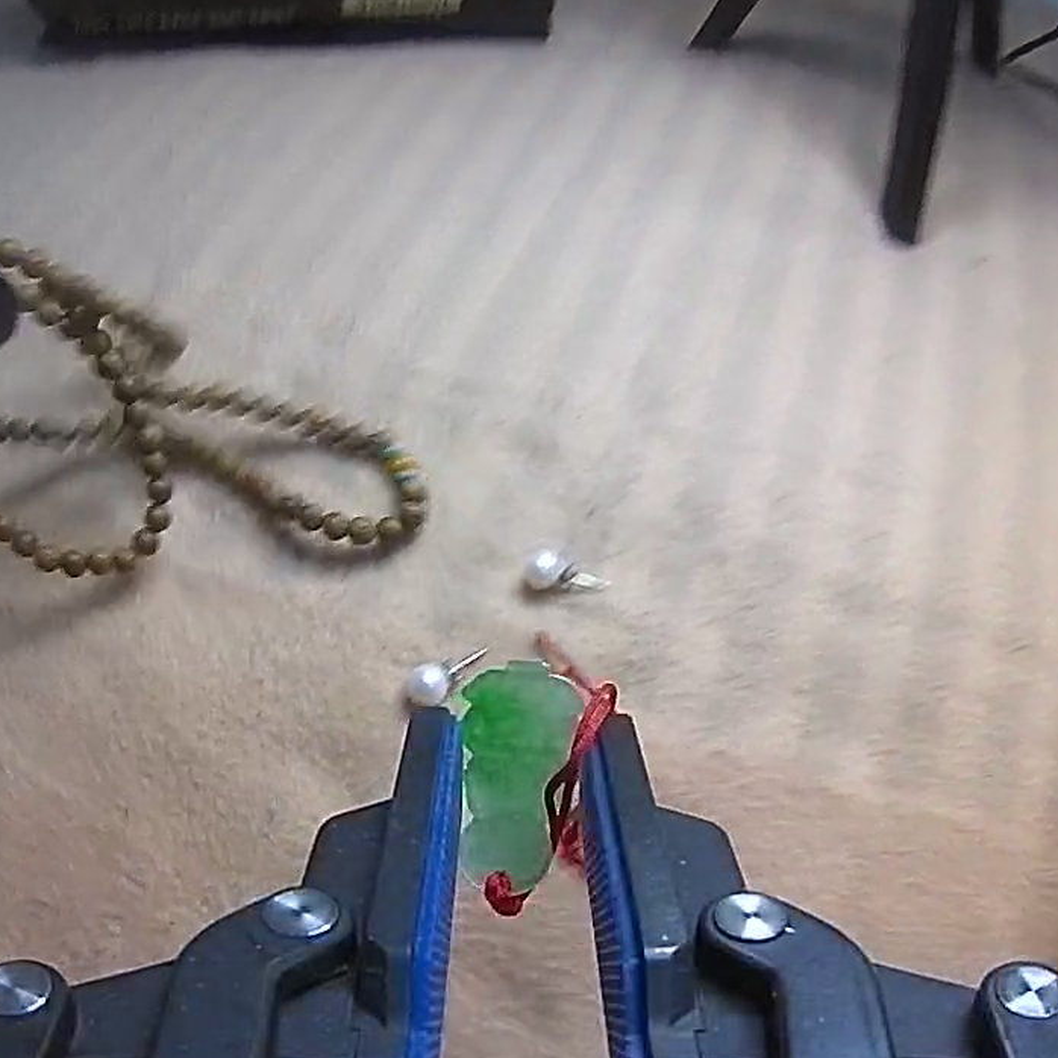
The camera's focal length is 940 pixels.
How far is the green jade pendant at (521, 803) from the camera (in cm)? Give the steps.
Physical size ≈ 3.2 cm
Opposite edges: (521, 661), (521, 892)
Size in the image = 892 - 661 = 231 px
Distance from the camera = focal length * physical size / size in the image = 940 * 3.2 / 231 = 13.0 cm
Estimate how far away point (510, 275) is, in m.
0.27
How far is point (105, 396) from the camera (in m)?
0.25
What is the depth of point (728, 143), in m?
0.30
